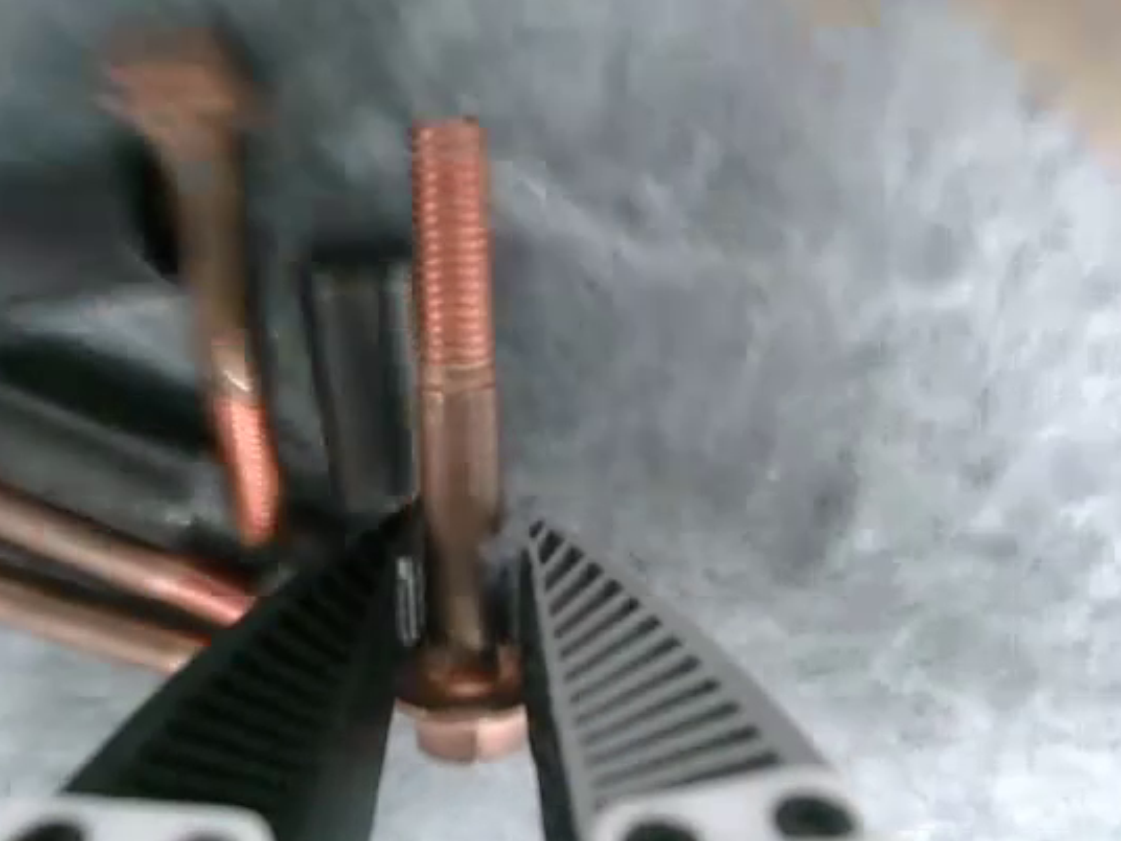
length (the copper-coloured metal bolt at <452, 291>) (centimetres): 6.9
the copper-coloured metal bolt at <452, 291> camera depth (centimetres): 11.8
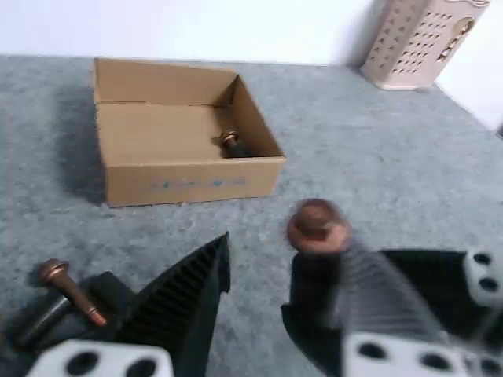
the copper bolt at <318, 229> camera depth (centimetres): 11.2
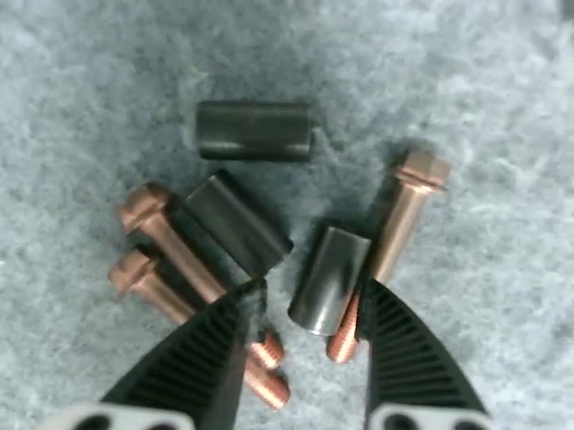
the smooth black cylindrical sleeve at <234, 130> camera depth (centimetres): 11.8
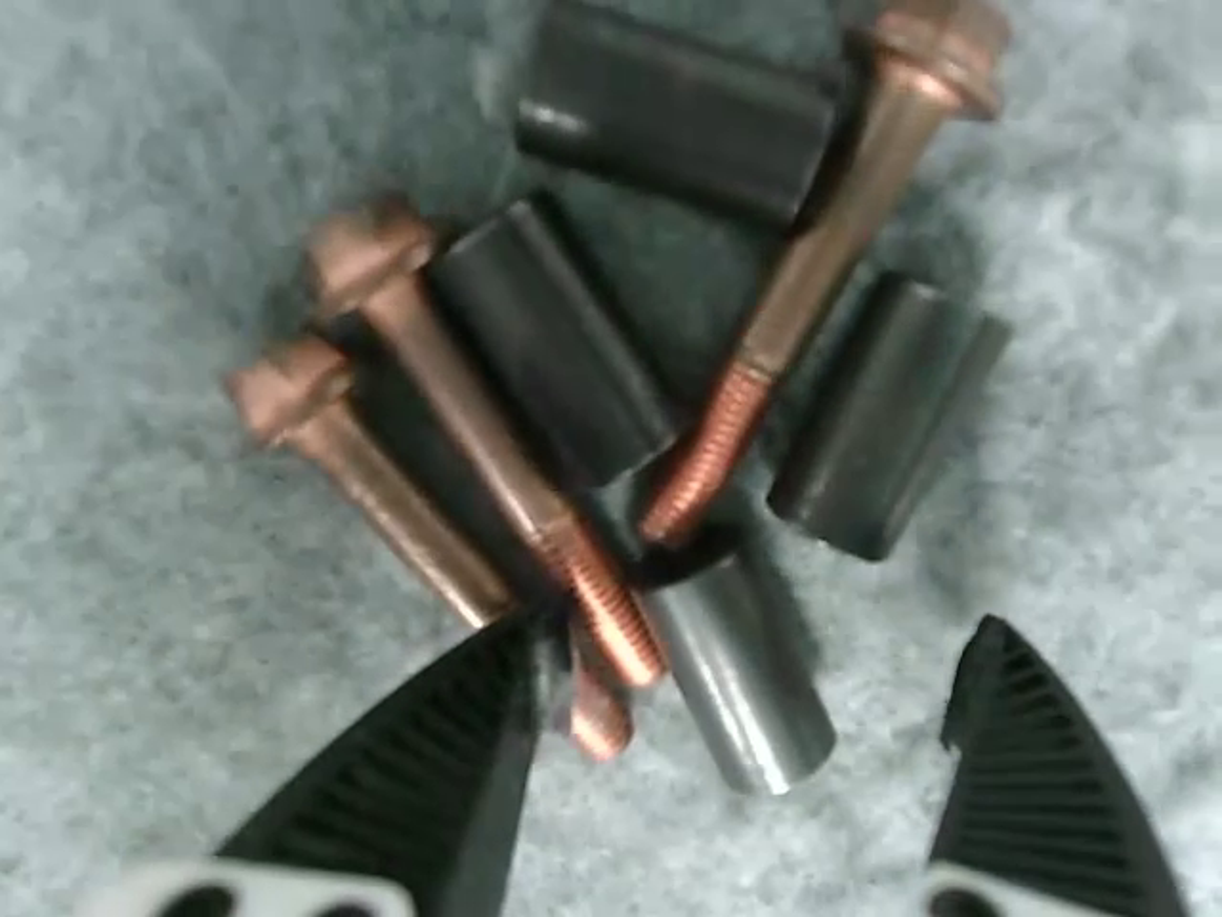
the copper bolt at <936, 48> camera depth (centimetres): 9.4
